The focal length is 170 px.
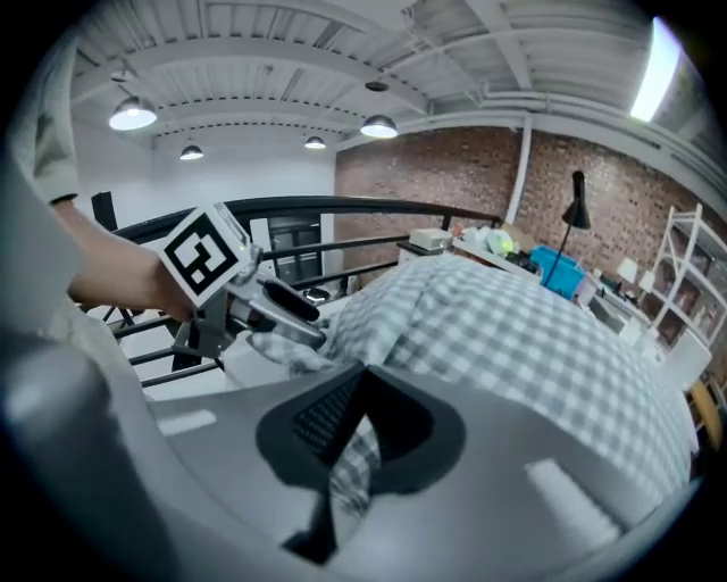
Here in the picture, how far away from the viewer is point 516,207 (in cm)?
179.4

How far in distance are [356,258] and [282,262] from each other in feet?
8.433

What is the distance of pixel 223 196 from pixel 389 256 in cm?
511.7

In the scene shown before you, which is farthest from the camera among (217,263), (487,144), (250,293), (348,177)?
(348,177)

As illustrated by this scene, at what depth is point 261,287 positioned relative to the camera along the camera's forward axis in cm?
17.9

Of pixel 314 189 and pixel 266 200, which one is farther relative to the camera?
pixel 314 189

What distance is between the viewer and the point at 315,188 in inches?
216.27

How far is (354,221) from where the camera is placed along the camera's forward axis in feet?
17.875

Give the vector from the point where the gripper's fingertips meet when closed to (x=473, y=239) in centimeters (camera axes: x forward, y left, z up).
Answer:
(53.5, -45.7, 23.7)

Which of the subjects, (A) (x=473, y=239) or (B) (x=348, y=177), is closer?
(A) (x=473, y=239)

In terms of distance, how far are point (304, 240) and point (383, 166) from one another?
3956 millimetres

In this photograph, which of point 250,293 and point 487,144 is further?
point 487,144

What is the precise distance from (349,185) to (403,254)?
17.410ft

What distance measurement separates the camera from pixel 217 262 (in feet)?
0.374

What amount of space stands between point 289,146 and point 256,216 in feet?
18.900

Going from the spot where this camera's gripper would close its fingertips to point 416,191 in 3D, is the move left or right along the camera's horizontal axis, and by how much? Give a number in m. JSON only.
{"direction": "right", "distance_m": 1.068}

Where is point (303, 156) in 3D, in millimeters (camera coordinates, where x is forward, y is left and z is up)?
(4660, 2026, 4132)

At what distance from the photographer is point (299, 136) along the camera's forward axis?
4230 millimetres

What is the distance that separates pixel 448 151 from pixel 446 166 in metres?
0.285

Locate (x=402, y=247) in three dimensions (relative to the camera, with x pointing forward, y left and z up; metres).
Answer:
(0.958, -0.210, 0.205)

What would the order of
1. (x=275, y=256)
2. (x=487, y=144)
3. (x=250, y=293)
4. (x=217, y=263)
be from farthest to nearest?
(x=487, y=144)
(x=275, y=256)
(x=250, y=293)
(x=217, y=263)

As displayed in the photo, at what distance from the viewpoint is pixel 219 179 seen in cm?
349.8

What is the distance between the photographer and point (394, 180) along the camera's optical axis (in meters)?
3.688

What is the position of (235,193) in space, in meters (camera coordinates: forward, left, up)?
(3.986, 3.834, 2.627)

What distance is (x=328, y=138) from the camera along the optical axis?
4.788 metres

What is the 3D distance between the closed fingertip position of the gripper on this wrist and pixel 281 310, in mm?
114
